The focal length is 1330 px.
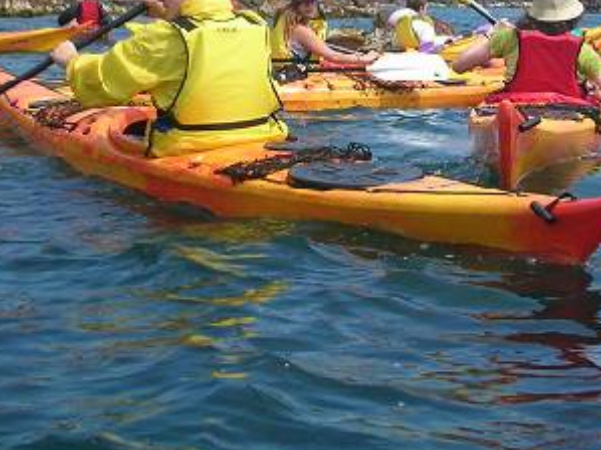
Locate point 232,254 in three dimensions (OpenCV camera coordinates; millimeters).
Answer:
(-324, 138, 6426)

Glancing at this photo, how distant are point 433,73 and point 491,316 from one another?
8459 mm

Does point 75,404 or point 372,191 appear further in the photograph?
point 372,191

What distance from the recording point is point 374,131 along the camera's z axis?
38.4ft

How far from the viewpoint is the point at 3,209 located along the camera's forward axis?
7.84 meters

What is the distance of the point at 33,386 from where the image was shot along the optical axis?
463 cm

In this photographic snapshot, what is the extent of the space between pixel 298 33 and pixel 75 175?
5247 millimetres

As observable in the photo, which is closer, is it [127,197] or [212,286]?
[212,286]

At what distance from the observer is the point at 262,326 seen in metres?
5.30

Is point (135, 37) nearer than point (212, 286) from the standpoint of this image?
No

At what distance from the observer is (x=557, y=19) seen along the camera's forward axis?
824 centimetres

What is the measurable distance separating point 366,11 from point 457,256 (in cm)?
6426

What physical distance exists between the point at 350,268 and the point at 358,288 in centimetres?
32

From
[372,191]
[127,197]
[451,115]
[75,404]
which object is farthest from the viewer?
[451,115]

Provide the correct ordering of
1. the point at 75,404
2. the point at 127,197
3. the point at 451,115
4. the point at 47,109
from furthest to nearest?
the point at 451,115
the point at 47,109
the point at 127,197
the point at 75,404

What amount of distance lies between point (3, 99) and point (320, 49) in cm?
390

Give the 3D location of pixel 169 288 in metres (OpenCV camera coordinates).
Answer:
(-0.57, 0.28, 5.89)

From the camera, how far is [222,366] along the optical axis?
479cm

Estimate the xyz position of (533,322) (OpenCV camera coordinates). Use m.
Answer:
(0.93, 0.39, 5.29)

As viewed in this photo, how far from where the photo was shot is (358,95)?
1296cm

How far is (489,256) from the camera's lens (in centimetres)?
606

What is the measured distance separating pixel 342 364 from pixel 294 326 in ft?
1.65

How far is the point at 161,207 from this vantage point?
7476 mm
